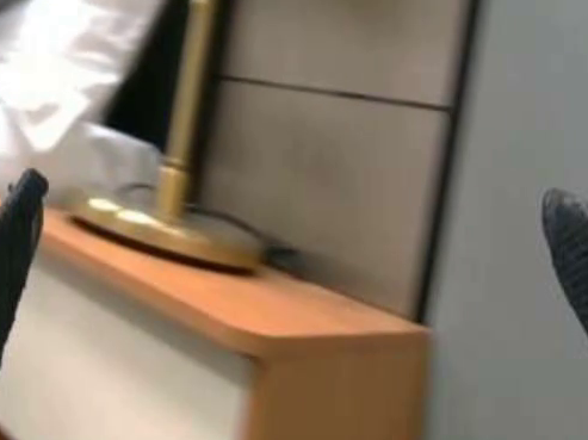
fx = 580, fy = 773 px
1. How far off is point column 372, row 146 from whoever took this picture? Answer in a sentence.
The estimated depth of point column 372, row 146 from the camera is 71.3 cm.
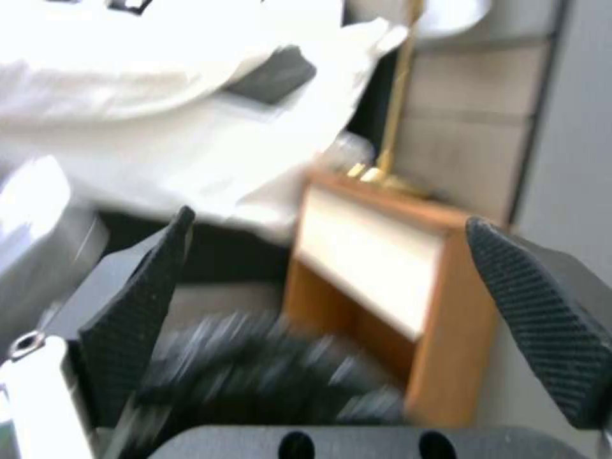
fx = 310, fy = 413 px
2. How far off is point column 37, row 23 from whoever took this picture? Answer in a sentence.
The estimated depth of point column 37, row 23 from the camera is 46.1 cm.
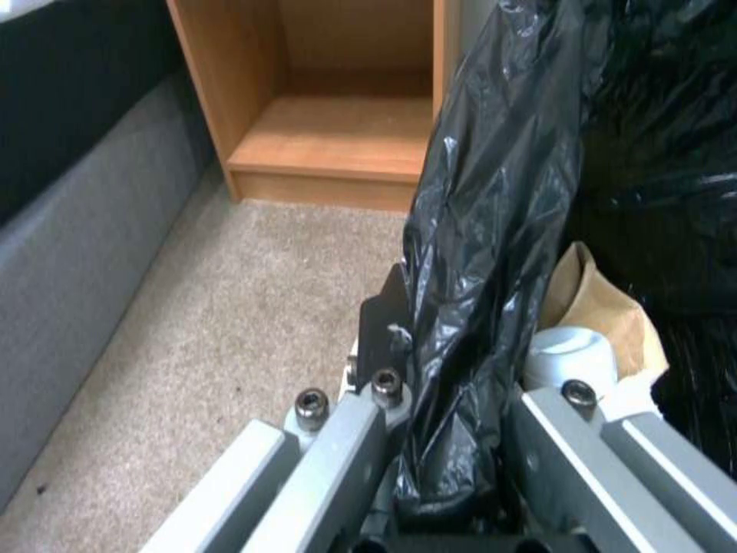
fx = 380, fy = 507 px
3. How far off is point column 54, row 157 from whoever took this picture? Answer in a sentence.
The estimated depth of point column 54, row 157 from the camera is 44.1 cm.
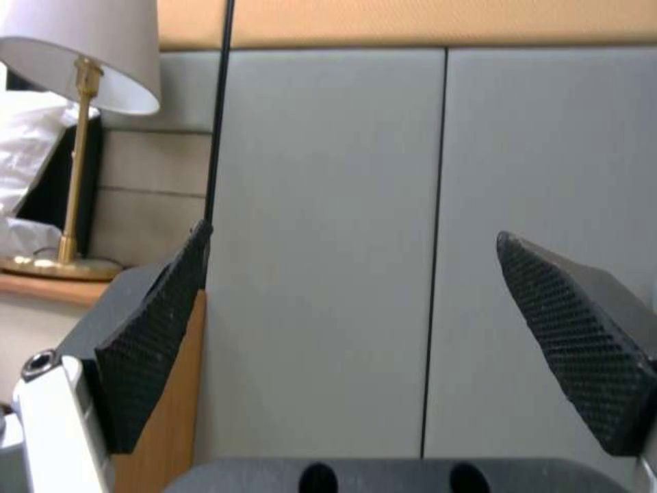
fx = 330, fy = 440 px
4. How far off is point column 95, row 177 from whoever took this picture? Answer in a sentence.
The estimated depth of point column 95, row 177 from the camera is 94.6 cm.
